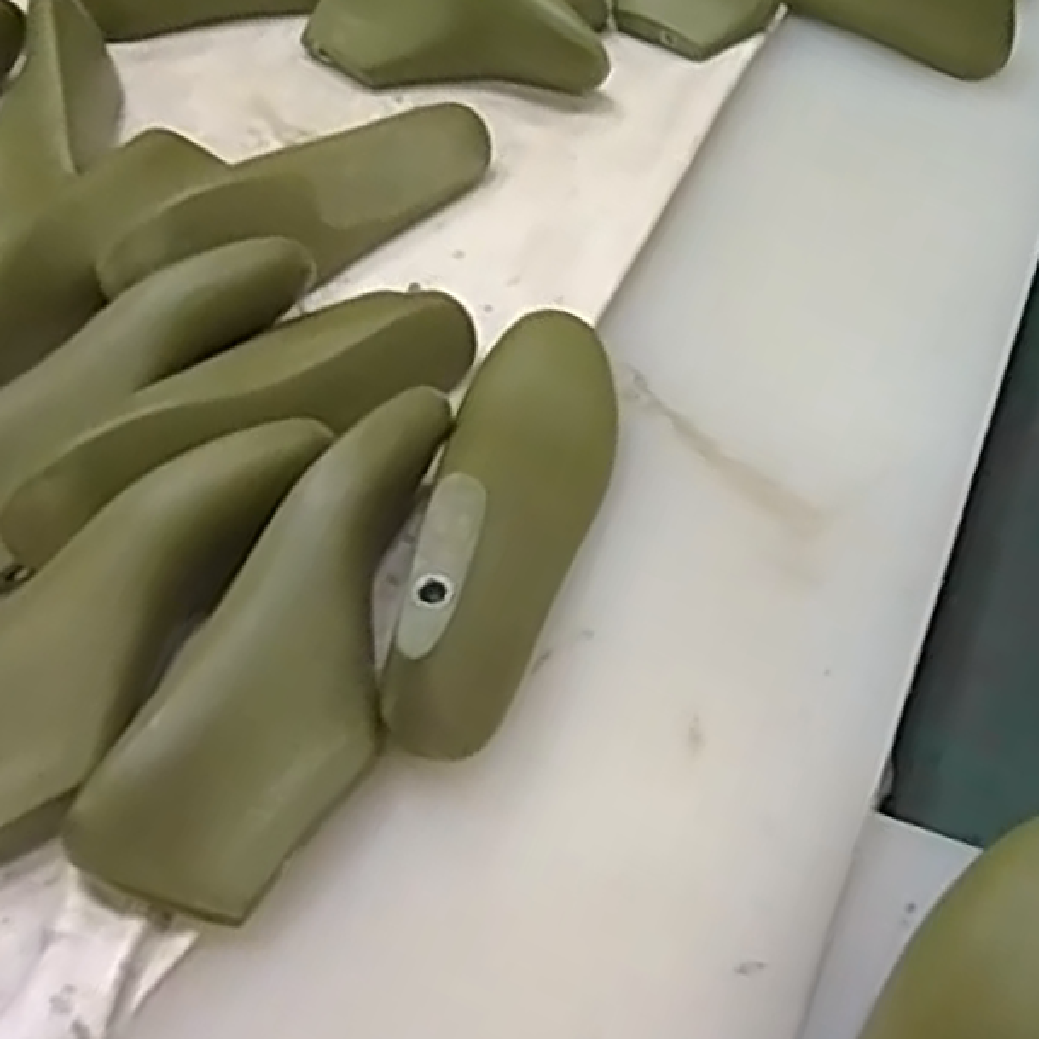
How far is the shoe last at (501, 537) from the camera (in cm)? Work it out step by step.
Endpoints: (582, 319), (412, 755)
Actual size ≈ 22.4 cm
Size in the image = √((582 - 412)² + (755 - 319)²) = 468 px
Focal length ≈ 1290 px
Depth = focal length · actual size / size in the image = 1290 · 22.4 / 468 = 61.7 cm
